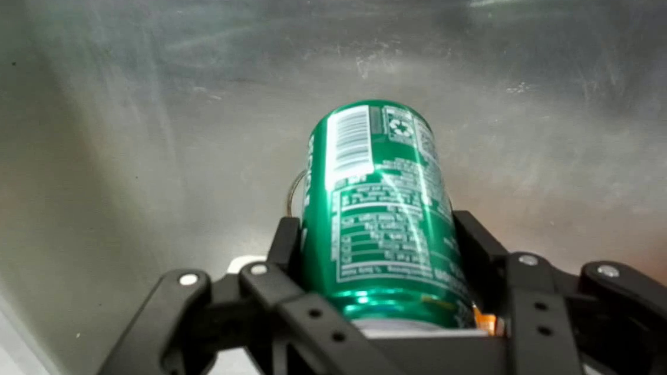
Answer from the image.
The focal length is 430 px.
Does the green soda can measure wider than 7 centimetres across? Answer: nope
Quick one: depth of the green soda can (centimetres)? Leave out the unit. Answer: 13.7
